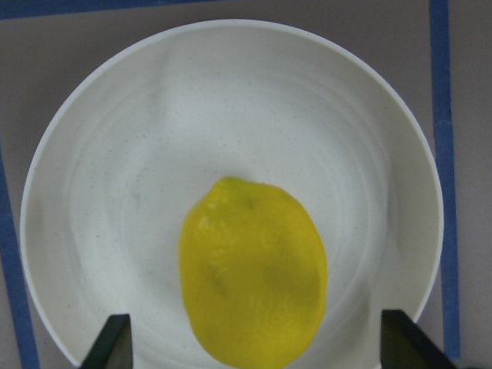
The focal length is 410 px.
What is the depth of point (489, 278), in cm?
22.9
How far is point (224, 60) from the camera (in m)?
0.194
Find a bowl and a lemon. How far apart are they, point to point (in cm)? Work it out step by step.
Bowl: pixel (253, 100), depth ≈ 20.4 cm
Lemon: pixel (253, 263), depth ≈ 15.7 cm
Offset in the image plane ≈ 7.1 cm
Depth offset = 20.4 - 15.7 = 4.7 cm
Straight-line distance = √(offset in the image plane² + depth offset²) = √(7.1² + 4.7²) = 8.5 cm
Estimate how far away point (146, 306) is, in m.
0.217
